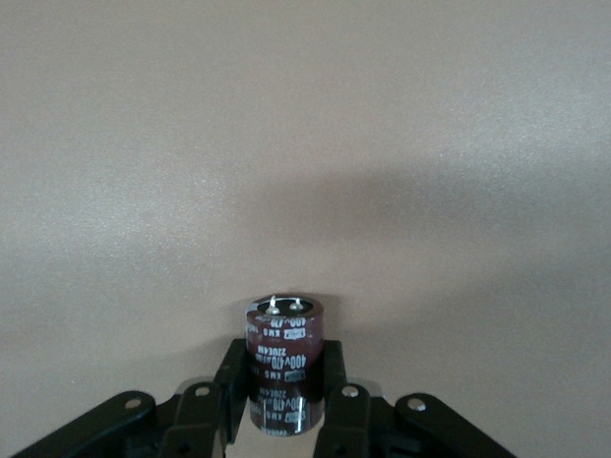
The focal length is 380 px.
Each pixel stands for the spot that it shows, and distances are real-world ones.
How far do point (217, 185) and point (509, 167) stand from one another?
0.126m

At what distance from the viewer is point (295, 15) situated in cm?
16.1

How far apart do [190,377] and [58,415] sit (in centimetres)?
6.4

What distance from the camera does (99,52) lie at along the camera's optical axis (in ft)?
0.535

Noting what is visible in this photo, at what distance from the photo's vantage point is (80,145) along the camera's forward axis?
0.165m

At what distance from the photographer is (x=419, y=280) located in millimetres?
167

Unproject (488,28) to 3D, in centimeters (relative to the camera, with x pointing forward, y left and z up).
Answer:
(16.0, -7.8, 8.5)

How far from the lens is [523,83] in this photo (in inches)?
6.34

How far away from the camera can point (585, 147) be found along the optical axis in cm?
16.2

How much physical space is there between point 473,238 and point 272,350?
0.099 metres

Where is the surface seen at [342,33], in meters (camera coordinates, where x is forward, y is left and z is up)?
(0.161, -0.016, 0.083)

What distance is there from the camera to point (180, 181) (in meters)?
0.166

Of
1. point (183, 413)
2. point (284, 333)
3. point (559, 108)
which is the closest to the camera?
point (183, 413)

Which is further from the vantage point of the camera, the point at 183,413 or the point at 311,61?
the point at 311,61

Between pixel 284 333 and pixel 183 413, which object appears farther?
pixel 284 333

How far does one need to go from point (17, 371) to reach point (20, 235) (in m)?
0.062

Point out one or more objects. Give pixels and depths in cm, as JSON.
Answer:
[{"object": "dark capacitor", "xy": [283, 360], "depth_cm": 13.4}]

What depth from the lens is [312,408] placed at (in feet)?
0.456
